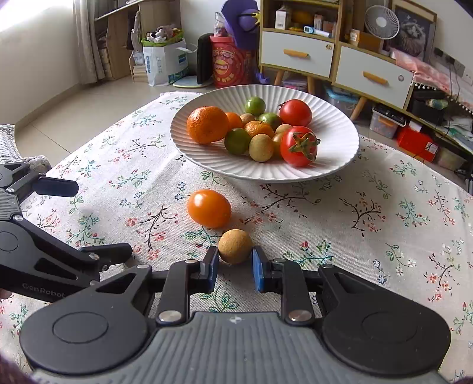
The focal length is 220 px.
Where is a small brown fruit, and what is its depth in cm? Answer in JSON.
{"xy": [235, 246], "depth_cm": 13.8}
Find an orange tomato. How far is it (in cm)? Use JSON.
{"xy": [209, 208], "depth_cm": 16.7}
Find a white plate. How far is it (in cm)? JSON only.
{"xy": [334, 124], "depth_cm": 23.5}
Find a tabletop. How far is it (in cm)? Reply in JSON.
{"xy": [369, 224], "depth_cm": 17.9}
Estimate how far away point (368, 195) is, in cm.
20.2
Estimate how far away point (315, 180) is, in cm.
21.6
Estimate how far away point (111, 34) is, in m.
1.30
